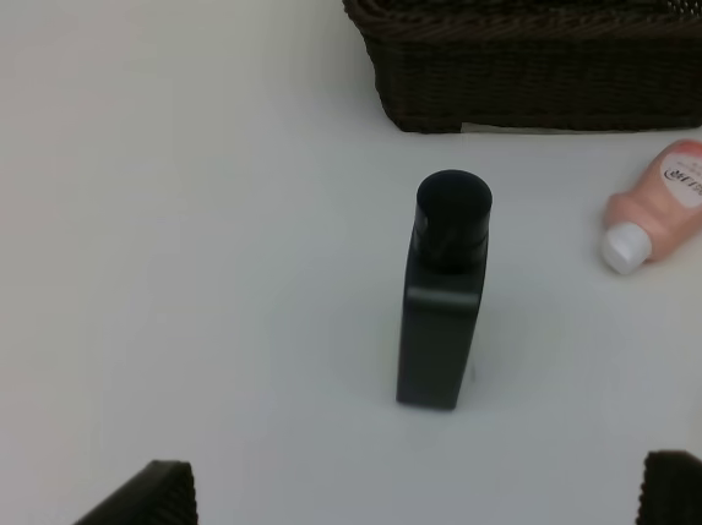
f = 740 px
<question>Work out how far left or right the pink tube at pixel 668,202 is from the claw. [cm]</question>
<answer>right: 16.5 centimeters</answer>
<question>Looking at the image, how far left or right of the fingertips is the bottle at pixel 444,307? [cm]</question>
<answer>right: 1.7 centimeters</answer>
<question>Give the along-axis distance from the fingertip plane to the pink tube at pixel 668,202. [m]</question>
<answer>0.345 meters</answer>
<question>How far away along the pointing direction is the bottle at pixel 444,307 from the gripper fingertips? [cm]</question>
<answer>18.9 centimeters</answer>
